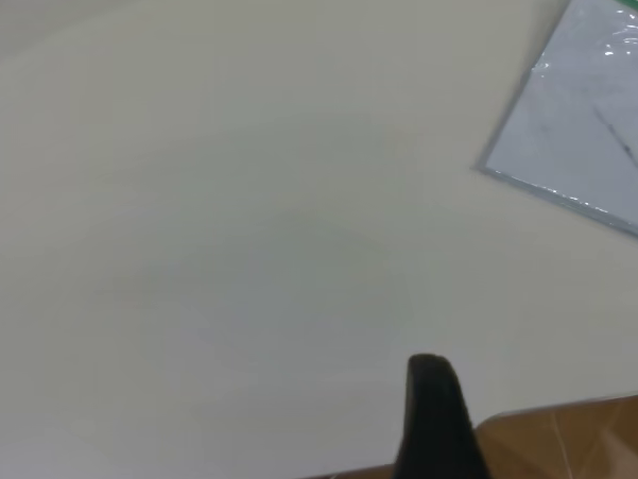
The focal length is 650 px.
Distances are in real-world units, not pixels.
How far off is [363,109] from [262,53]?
0.114m

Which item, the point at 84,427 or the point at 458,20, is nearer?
the point at 84,427

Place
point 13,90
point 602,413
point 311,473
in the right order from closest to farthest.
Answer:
point 311,473, point 13,90, point 602,413

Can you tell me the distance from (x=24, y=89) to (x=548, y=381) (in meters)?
0.528

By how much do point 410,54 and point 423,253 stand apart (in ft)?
0.661

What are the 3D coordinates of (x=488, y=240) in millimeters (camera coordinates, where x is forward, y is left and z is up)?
(544, -142, -1)

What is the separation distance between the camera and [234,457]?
482 millimetres

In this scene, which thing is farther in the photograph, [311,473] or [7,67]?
[7,67]

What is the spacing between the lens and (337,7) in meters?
0.640

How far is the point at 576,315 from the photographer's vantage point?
0.517 meters

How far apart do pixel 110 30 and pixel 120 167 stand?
0.494 feet

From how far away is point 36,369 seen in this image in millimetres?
513

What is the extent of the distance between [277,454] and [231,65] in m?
0.357

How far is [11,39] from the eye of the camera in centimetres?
64.0

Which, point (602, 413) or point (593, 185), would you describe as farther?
point (602, 413)

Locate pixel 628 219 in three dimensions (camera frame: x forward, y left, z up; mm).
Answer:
(547, -259, 17)

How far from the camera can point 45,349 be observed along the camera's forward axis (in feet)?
1.703

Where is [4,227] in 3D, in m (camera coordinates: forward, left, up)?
(0.563, 0.268, 0.010)

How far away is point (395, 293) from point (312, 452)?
14.1cm

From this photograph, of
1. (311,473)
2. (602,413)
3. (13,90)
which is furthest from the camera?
(602,413)

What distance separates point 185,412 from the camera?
49.6 cm

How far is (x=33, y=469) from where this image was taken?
0.483m

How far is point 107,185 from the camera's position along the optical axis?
1.891ft
